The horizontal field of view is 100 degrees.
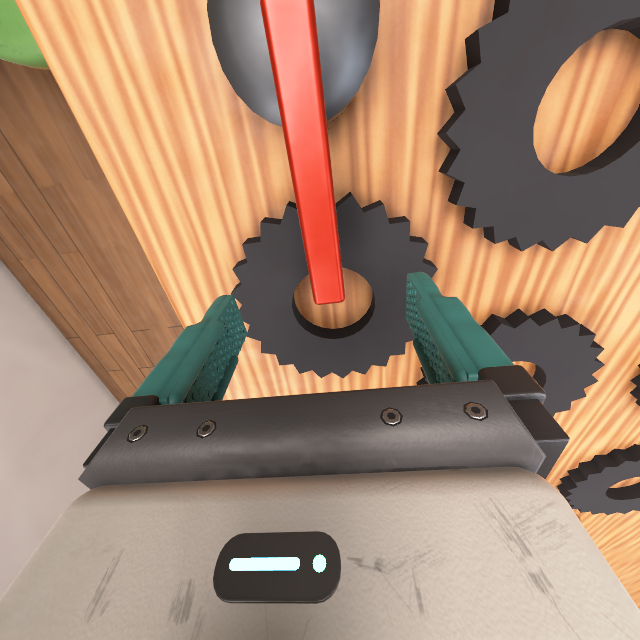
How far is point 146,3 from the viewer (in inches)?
6.24

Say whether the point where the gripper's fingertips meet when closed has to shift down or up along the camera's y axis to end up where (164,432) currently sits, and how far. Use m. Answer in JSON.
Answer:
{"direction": "down", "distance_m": 0.035}

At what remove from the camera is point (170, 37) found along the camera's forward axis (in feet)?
0.545

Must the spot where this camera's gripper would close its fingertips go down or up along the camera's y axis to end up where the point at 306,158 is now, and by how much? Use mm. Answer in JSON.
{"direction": "up", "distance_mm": 81}

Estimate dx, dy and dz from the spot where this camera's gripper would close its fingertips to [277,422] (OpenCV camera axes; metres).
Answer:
(-0.010, 0.032, -0.091)

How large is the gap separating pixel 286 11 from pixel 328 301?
147 millimetres

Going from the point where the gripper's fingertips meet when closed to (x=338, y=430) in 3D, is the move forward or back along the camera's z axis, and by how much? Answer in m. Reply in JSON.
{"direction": "back", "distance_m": 0.095}

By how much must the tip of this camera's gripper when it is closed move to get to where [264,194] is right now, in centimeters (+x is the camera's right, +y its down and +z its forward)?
(-4.5, -9.2, 6.1)

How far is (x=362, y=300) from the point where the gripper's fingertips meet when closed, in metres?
0.119

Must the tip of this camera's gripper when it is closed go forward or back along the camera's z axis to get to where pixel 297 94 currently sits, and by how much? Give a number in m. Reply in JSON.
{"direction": "back", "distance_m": 0.020}

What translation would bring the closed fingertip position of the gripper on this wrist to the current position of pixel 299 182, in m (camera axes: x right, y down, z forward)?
(-0.012, -0.071, 0.001)

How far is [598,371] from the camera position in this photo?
0.306 meters

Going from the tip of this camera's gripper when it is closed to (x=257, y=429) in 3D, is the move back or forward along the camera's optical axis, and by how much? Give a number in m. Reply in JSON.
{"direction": "back", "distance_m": 0.092}

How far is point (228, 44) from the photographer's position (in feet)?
0.460

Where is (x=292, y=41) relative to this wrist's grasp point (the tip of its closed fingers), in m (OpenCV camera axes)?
(-0.013, -0.120, -0.031)

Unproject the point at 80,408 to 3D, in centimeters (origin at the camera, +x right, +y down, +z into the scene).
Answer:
(-116.5, 43.0, 130.0)

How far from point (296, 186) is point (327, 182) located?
18 mm

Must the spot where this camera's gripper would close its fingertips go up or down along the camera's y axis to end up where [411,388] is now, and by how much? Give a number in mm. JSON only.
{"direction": "down", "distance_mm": 25}

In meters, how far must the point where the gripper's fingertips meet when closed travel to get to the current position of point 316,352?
0.133

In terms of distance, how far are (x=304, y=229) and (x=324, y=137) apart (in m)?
0.050
